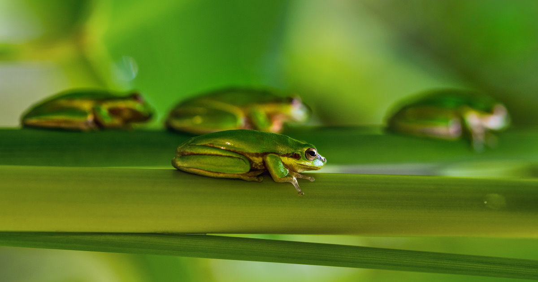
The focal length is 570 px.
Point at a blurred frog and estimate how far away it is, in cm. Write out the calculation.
Position in the image: (236, 112)
Opposite edges: (167, 117), (309, 108)
Apparent size = sqrt((309 - 167)^2 + (117 - 108)^2) = 142 px
Physical size ≈ 3.1 cm
Distance from the camera = focal length * physical size / apparent size = 570 * 3.1 / 142 = 12.4 cm
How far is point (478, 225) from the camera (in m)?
0.074
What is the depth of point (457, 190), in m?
0.075
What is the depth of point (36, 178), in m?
0.070
